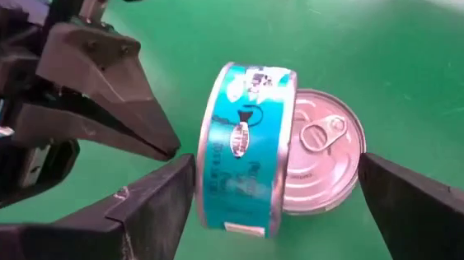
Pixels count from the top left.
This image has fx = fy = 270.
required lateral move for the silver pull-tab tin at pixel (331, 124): Right.
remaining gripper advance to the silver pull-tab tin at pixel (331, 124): 74 mm.
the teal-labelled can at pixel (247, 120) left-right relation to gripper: Left.
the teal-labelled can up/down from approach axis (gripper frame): Up 20 mm.
